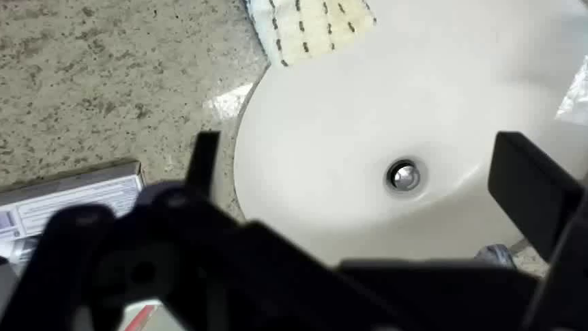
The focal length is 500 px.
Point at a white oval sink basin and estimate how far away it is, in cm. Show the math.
Pixel: (457, 74)
Opposite edges: (241, 120), (558, 104)
Apparent span = sqrt((558 - 241)^2 + (120 - 104)^2) = 317 px
True span: about 33.5 cm
Depth = focal length * true span / apparent span = 500 * 33.5 / 317 = 52.8 cm
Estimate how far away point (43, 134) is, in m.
0.453
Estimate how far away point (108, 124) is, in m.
0.458
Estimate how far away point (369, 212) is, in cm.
53.2
